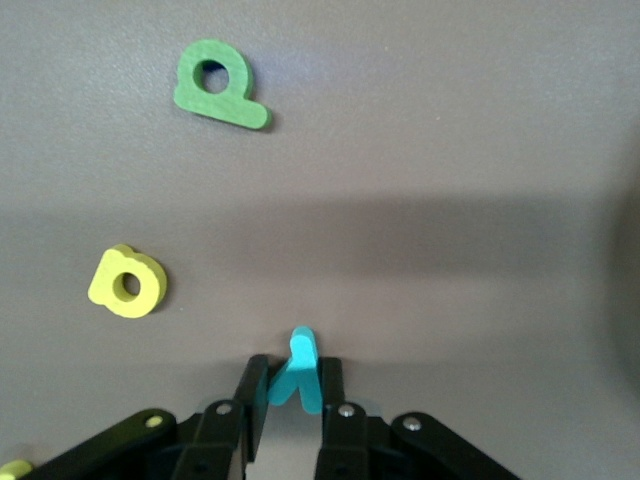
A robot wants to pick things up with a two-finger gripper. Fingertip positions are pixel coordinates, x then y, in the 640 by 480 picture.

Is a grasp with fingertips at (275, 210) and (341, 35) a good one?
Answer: No

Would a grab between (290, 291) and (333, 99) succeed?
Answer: No

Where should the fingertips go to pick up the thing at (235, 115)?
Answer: [[216, 153], [243, 13]]

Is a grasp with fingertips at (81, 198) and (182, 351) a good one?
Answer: Yes

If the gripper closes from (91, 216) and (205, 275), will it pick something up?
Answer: No

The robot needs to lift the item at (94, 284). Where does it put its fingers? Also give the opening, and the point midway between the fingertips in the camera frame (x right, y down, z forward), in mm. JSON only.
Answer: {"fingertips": [[77, 255], [190, 308]], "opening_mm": 48, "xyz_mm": [-73, 16, 150]}

